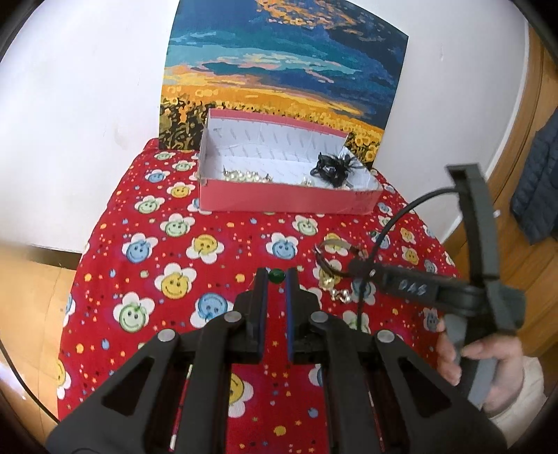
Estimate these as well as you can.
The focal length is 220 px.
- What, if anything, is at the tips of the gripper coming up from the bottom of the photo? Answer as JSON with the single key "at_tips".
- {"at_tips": "small round dark green object"}
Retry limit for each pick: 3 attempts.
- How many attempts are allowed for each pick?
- 3 attempts
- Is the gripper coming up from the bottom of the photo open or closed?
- Nearly closed
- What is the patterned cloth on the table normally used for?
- It is used to cover and protect a table.
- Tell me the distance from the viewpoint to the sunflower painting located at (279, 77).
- 332 millimetres
